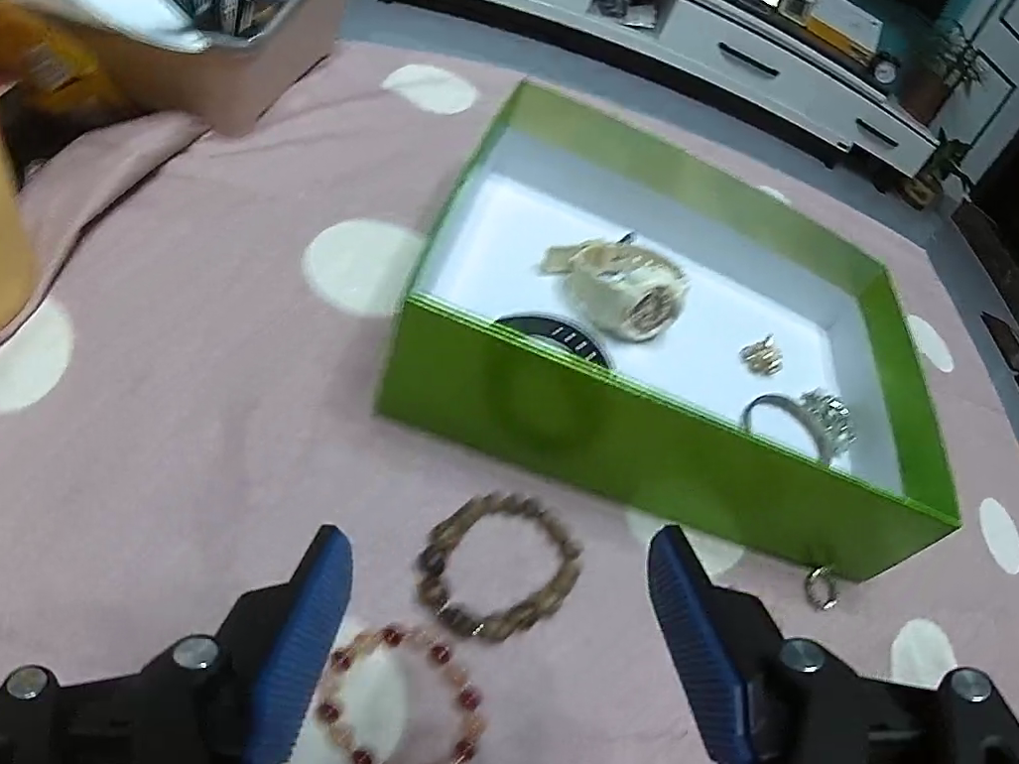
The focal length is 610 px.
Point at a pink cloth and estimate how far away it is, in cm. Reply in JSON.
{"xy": [150, 445], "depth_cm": 20.9}
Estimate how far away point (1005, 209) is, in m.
2.138
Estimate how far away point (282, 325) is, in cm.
26.3
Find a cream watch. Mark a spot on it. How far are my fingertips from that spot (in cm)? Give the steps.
Where the fingertips would meet: at (495, 537), depth ≈ 13.1 cm
Cream watch: at (626, 292), depth ≈ 29.8 cm
Ahead = object depth − fingertip depth = 29.8 − 13.1 = 16.7 cm
Right of the fingertips ≈ 6.5 cm
Down from the fingertips ≈ -7.8 cm
Total distance = √(ahead² + right² + down²) = √(16.7² + 6.5² + (-7.8)²) = 19.5 cm
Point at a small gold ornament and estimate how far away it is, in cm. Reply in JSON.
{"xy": [763, 356], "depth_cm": 34.2}
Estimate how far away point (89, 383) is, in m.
0.213
